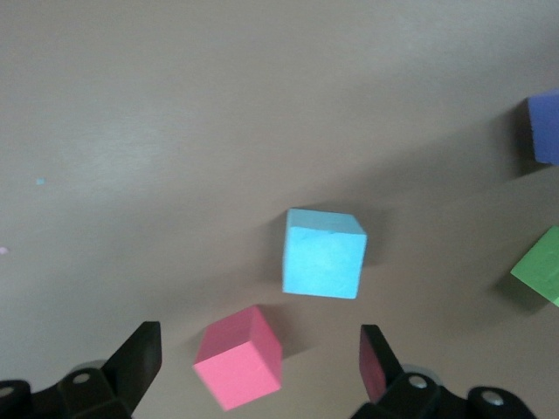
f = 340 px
Of the green block at x=536, y=270 or the light blue block at x=325, y=242, which one would someone be wrong to call the one on the right in this photo? -> the light blue block
Interpolating halfway from the pink block at x=238, y=364 toward the green block at x=536, y=270, is the new point to the left or right of where you started? -> right
Which way, right or left, should the view swing so the shot moves off the pink block at x=238, y=364 and onto the light blue block at x=325, y=242? -> right
